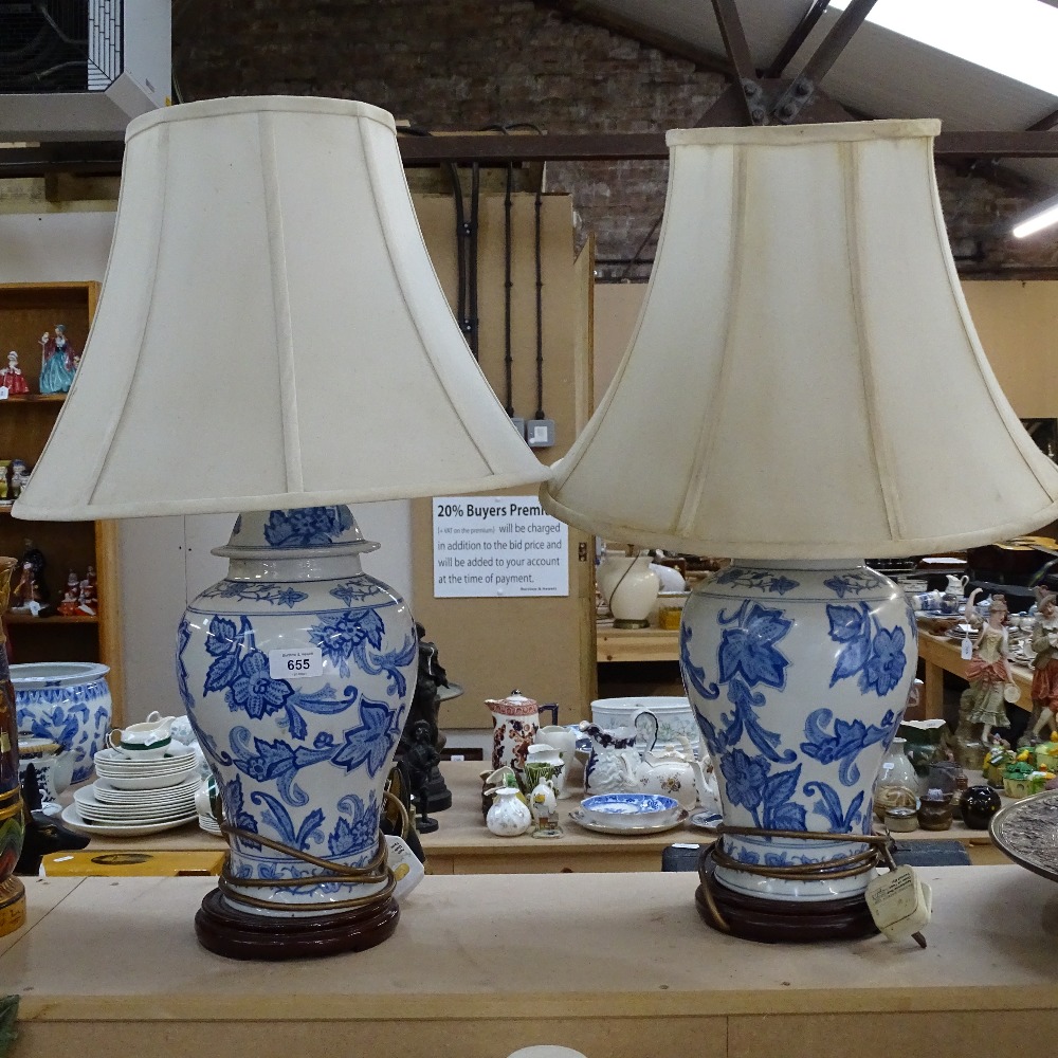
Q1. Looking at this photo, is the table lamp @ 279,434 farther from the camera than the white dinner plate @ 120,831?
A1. No

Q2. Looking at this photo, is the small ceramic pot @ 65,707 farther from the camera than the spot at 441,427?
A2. Yes

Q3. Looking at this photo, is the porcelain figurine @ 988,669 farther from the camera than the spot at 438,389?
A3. Yes

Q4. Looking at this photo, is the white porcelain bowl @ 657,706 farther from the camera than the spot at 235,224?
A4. Yes

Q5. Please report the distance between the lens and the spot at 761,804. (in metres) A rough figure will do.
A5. 1.82

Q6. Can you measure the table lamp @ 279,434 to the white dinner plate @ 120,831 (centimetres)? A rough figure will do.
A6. 121

